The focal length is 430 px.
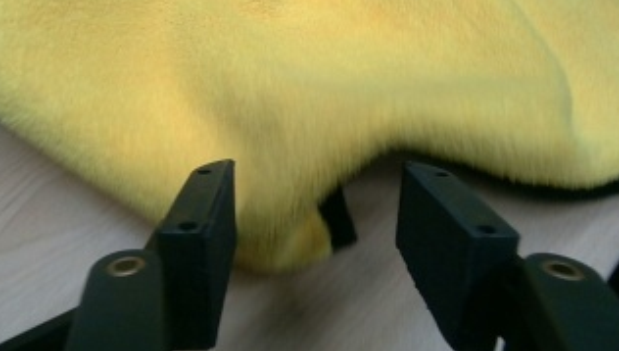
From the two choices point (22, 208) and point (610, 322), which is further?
point (22, 208)

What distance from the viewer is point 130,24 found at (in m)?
0.16

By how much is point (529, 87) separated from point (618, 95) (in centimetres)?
5.7

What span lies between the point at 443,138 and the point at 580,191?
71mm

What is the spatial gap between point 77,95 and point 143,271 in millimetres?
110

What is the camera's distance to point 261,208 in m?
0.12

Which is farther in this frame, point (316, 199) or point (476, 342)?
point (316, 199)

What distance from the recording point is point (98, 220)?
0.466 feet

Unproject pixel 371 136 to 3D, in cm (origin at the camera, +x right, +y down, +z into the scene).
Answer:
(2.0, -1.3, 13.9)

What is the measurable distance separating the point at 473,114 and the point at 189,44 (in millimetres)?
108

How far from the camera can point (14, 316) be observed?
0.404 feet

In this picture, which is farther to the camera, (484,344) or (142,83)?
(142,83)

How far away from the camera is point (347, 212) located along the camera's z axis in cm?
15.1

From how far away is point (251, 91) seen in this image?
147 millimetres

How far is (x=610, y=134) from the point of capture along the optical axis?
7.06 inches

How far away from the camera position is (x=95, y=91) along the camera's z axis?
5.77 inches

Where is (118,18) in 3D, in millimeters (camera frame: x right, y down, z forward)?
(-76, -62, 163)

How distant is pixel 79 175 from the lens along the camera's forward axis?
0.478 ft

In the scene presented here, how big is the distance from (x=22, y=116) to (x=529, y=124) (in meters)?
0.18

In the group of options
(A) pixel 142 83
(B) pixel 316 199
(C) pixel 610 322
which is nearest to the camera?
(C) pixel 610 322

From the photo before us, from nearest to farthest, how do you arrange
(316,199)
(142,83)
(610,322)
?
(610,322)
(316,199)
(142,83)

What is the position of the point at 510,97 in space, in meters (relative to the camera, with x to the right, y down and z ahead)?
(0.073, -0.029, 0.160)

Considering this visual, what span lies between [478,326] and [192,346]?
0.05 metres
